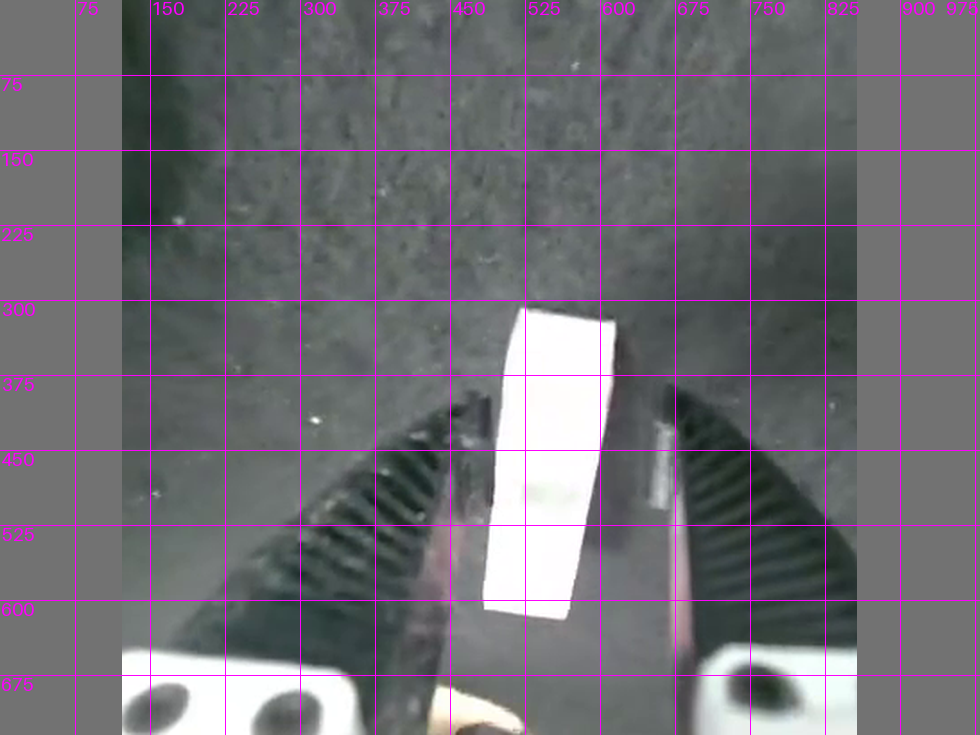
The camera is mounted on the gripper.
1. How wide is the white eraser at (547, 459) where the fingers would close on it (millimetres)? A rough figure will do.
16mm
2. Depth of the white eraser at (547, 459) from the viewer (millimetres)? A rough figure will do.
122mm
